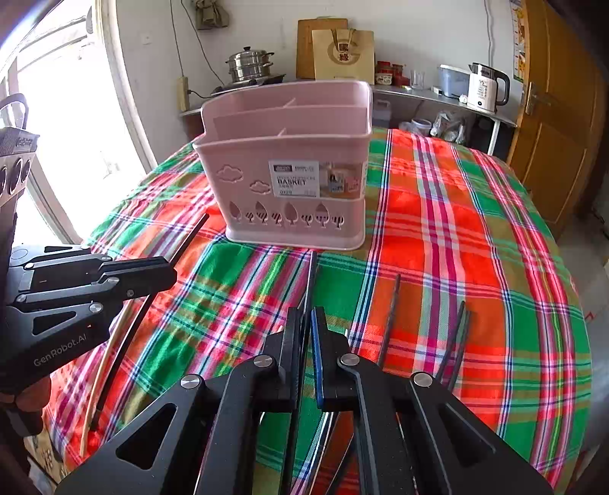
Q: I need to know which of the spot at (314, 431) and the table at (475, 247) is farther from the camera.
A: table at (475, 247)
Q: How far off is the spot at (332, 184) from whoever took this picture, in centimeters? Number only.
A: 17.3
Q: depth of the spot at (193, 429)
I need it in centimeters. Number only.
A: 4.8
